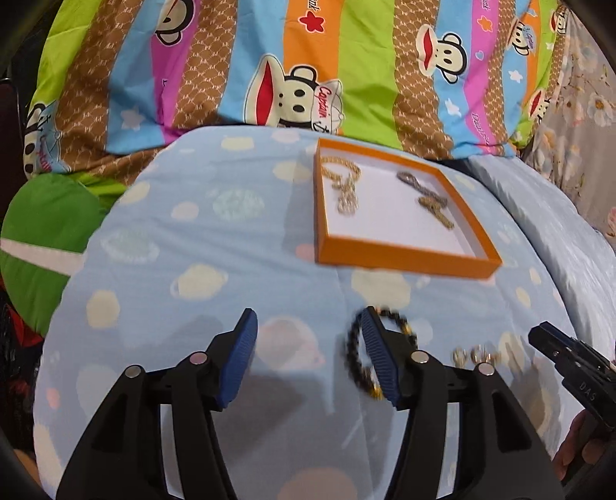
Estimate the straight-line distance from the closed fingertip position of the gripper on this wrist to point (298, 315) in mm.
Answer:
36

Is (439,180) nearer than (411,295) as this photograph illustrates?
No

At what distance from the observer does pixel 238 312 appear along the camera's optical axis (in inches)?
6.19

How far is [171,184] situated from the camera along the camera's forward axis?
240 millimetres

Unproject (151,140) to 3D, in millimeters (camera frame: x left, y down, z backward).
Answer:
(342, -239, -397)

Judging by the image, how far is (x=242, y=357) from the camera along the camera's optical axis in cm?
9.1

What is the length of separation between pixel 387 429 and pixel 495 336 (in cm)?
14.8

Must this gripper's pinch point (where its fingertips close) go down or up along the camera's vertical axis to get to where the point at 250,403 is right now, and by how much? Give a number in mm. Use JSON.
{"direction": "down", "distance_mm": 57}

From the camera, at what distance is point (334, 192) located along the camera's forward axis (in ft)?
0.89

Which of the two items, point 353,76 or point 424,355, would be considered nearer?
point 424,355

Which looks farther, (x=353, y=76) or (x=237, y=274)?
(x=353, y=76)

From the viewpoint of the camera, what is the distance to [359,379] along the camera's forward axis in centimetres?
13.8

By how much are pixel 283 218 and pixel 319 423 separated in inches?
7.04

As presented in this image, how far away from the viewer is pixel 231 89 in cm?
39.5

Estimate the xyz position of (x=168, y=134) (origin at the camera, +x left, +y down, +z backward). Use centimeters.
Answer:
(31.2, -26.0, -42.0)

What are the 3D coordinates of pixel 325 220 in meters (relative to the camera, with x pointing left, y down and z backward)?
(-0.014, -0.024, -0.189)

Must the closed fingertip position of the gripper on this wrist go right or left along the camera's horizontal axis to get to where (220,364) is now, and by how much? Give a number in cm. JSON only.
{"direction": "left", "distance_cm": 3.1}

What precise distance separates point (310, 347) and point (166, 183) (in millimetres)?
240

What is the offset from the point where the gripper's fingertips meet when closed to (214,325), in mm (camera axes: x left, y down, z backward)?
(63, 17, -17)

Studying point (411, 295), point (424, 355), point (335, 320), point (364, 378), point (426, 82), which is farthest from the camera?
point (426, 82)

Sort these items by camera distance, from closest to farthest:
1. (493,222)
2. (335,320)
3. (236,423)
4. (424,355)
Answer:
1. (424,355)
2. (236,423)
3. (335,320)
4. (493,222)

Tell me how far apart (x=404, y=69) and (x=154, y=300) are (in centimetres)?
67.9

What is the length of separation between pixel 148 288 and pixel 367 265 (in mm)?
181

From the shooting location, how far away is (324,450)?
10.3 centimetres

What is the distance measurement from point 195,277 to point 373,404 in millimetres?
158

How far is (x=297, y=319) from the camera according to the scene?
0.530ft

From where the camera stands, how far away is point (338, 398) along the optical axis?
5.04 inches
